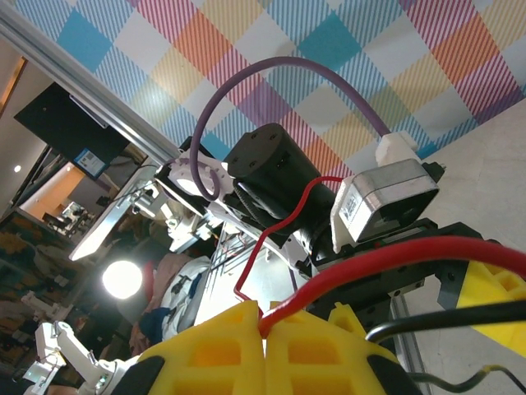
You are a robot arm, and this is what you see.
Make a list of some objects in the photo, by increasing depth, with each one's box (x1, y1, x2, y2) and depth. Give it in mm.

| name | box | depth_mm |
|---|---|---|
| colorful checkered cloth | [4, 0, 526, 176] | 612 |
| black monitor | [14, 83, 129, 179] | 788 |
| round white lamp | [102, 261, 142, 300] | 1130 |
| pile of clothes | [130, 253, 210, 356] | 1479 |

